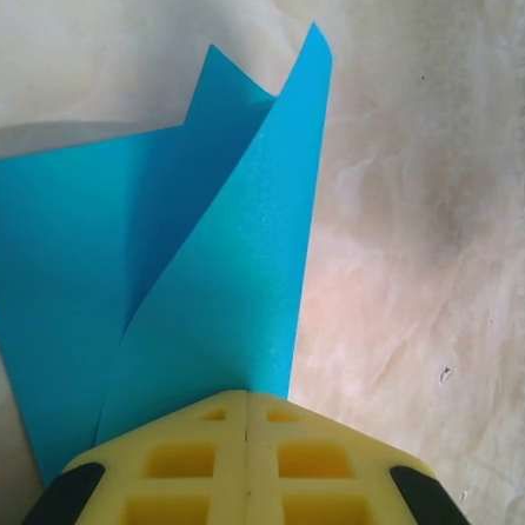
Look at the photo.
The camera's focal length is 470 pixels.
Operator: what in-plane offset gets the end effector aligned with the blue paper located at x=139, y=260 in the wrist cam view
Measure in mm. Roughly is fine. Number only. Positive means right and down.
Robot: (-18, -36)
